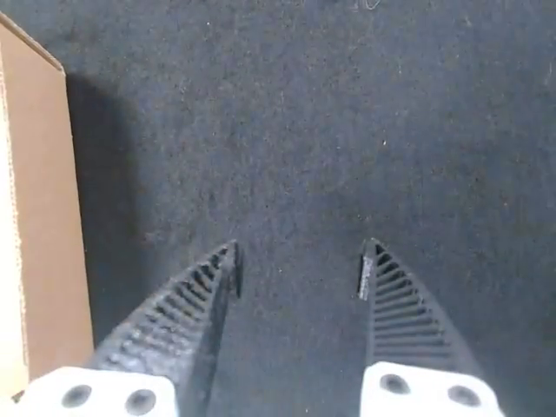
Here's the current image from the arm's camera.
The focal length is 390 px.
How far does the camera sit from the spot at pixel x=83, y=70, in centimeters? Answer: 20.7
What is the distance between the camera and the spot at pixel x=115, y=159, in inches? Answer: 7.8
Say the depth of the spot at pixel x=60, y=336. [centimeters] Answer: 15.5
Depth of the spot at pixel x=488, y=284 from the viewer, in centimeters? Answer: 17.7
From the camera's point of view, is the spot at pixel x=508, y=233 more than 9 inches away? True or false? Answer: false
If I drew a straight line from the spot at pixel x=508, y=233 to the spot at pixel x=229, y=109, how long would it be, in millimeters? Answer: 143
